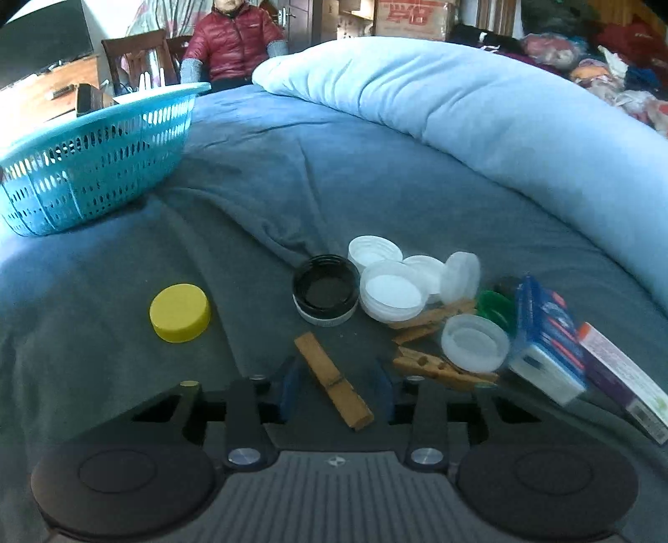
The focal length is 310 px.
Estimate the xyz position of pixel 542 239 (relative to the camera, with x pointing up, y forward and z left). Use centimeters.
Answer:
(6.1, 30.2, -23.9)

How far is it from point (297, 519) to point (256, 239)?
0.707 feet

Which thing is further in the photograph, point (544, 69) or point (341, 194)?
point (544, 69)

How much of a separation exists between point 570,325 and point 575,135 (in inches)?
12.49

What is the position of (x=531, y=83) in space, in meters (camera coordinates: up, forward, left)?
(0.338, 0.345, -0.315)

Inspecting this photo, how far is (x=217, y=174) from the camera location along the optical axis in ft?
1.114

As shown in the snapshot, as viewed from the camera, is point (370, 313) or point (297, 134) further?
point (297, 134)

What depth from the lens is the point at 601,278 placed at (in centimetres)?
25.5

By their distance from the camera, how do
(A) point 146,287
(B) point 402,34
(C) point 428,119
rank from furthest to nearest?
(B) point 402,34 > (C) point 428,119 > (A) point 146,287

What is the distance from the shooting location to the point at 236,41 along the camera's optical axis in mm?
1211

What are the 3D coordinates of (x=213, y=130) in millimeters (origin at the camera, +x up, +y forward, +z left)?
(302, 497, 233)

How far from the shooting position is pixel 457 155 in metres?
0.443

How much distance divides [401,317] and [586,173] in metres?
0.347

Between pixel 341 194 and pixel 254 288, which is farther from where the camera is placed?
pixel 341 194

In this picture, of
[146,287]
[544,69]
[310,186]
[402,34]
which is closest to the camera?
[146,287]

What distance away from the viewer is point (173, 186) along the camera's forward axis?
0.303 meters

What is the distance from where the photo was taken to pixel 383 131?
1.731 feet

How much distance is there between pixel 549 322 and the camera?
147 millimetres

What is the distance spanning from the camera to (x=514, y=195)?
0.382m

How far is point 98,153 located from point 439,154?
0.480 meters

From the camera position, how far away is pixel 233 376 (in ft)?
0.510

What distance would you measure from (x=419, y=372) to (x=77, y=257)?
294mm

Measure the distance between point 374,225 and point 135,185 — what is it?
0.248m
